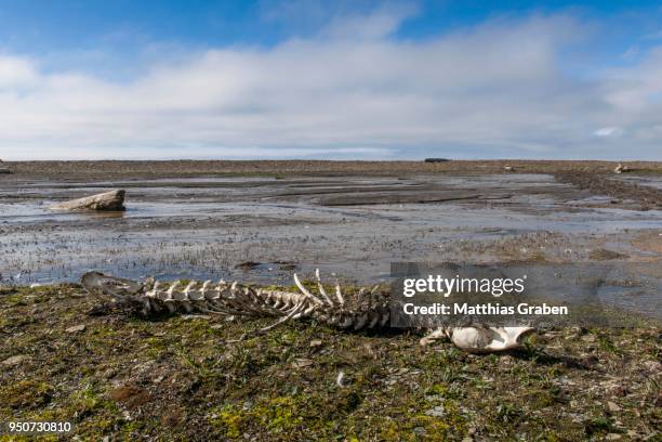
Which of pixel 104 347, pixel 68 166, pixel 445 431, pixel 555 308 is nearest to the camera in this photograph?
pixel 445 431

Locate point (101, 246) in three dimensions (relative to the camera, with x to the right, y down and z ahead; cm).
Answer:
(-614, 68, 1369)

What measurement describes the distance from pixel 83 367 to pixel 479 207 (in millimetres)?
21542

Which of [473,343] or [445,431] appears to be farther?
[473,343]

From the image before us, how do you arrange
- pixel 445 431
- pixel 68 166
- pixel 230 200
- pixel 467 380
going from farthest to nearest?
pixel 68 166
pixel 230 200
pixel 467 380
pixel 445 431

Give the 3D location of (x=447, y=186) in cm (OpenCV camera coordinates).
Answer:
(862, -253, 3800)

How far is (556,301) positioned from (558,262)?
3664 mm

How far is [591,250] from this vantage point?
1259cm

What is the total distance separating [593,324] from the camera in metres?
6.34

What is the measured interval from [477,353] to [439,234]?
36.3 ft

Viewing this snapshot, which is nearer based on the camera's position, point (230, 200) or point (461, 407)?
point (461, 407)

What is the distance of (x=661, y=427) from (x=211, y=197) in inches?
1093

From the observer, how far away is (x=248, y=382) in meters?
4.46

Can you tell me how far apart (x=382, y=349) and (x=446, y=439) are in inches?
63.8

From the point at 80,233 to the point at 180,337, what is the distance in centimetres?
1209

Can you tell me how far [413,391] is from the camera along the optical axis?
4.27m

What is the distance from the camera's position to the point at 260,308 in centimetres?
607

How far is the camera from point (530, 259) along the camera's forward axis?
11.5 m

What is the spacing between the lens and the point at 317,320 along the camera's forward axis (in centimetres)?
583

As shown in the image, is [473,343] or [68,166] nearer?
[473,343]

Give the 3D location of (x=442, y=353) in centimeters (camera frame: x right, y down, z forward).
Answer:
(108, 128, 496)

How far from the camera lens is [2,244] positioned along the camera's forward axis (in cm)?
1391

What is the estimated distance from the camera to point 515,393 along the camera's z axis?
4172mm
